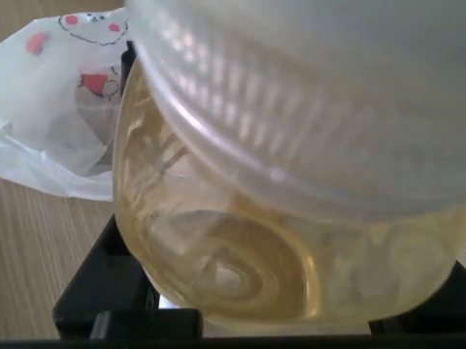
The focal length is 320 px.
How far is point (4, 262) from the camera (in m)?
0.28
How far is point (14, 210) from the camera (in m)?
0.31
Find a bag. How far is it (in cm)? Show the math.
Pixel: (39, 108)
Endpoints: (31, 187), (49, 18)
Size in the image = √((49 - 31)² + (187 - 18)²) = 170 px
Physical size ≈ 17.5 cm
Depth = focal length · physical size / size in the image = 320 · 17.5 / 170 = 32.9 cm
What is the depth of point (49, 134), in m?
0.36
